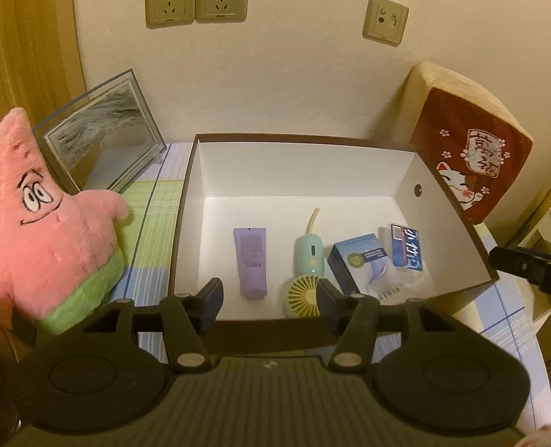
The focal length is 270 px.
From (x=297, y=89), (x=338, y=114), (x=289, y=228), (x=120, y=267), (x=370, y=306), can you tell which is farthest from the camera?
(x=338, y=114)

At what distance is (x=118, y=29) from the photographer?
305 millimetres

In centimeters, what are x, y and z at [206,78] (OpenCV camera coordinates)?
(-12.2, -26.1, 41.8)

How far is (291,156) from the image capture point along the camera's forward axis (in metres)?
0.368

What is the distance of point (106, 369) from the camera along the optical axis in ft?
0.160

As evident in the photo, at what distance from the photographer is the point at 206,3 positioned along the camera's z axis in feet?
1.015

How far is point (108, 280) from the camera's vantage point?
0.819ft

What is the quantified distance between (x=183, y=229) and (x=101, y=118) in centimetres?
26.2

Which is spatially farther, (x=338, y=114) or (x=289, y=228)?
(x=338, y=114)

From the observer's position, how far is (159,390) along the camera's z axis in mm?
46

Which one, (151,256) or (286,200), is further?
(286,200)

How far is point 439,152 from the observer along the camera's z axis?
14.80 inches

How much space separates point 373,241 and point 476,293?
0.156 metres

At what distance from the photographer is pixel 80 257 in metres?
0.204

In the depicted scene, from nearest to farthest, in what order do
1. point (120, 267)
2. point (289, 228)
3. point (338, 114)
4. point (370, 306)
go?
point (370, 306)
point (120, 267)
point (289, 228)
point (338, 114)

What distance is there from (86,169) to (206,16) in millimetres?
309

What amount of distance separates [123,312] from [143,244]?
29.7cm

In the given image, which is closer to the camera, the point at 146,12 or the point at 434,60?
the point at 146,12

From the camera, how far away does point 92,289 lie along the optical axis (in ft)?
0.729

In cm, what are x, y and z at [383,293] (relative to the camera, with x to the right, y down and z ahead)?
(12.7, 8.3, 28.9)

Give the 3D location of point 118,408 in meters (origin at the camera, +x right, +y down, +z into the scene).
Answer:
(-0.033, 0.039, 0.039)

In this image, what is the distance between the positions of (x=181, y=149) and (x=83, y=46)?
0.298 m

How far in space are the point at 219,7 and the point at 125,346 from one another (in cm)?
46.6
